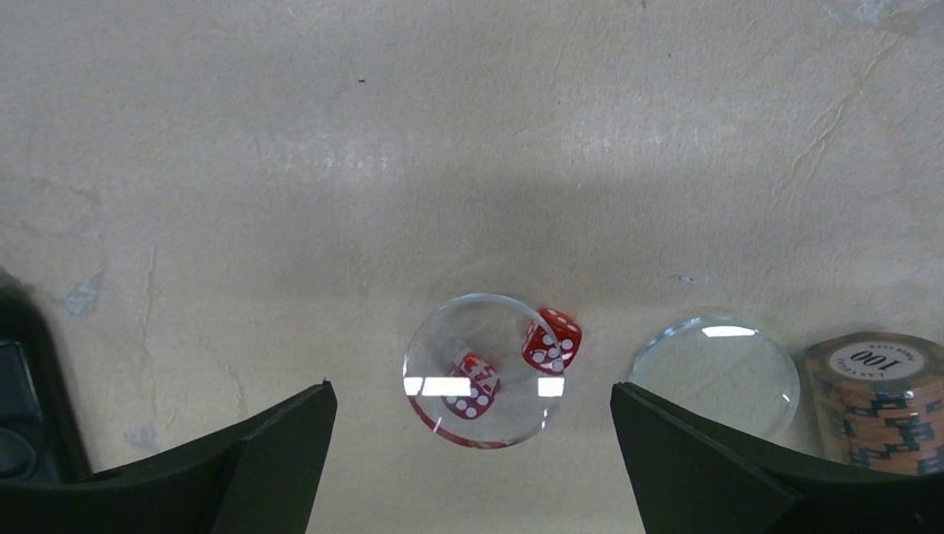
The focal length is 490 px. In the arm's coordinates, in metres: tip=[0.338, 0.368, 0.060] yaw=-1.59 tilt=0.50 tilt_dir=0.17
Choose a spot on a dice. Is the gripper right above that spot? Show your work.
Dice: at (549, 358)
Going straight down, the gripper lands at: (485, 333)
Gap right in the image ≈ 0.024 m
Gap up in the image ≈ -0.002 m
Image right, in the arm's axes = (cos(yaw), sin(yaw)) = (cos(-1.59), sin(-1.59)) = (-0.019, -1.000)
Image up, in the arm's axes = (-sin(yaw), cos(yaw)) = (1.000, -0.019)
Move = gap right × image right + gap up × image up = 0.024 × (-0.019, -1.000) + (-0.002) × (1.000, -0.019) = (-0.002, -0.024) m
Target = tip + move = (0.338, 0.368) + (-0.002, -0.024) = (0.336, 0.344) m
Distance to move = √((-0.002)² + (-0.024)²) = 0.024 m
Lined up (within 0.02 m)? 0.024 ≥ 0.02, so no
